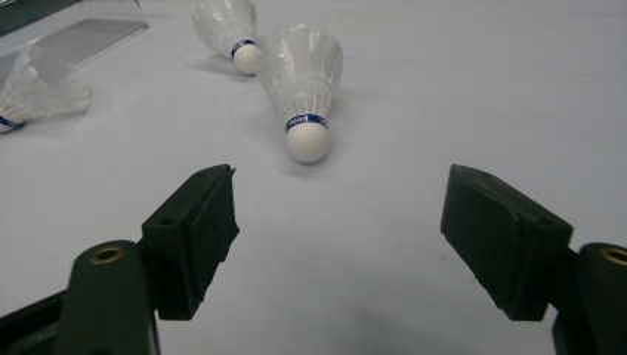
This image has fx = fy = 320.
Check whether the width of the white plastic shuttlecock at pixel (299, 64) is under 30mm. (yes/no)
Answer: No
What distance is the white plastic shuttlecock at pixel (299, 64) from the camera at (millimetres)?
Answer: 194
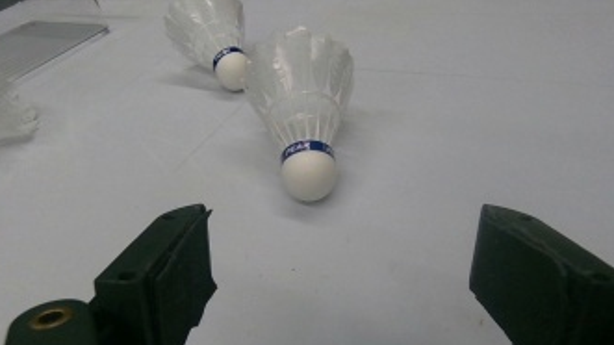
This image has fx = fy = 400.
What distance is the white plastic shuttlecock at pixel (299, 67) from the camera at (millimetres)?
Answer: 193
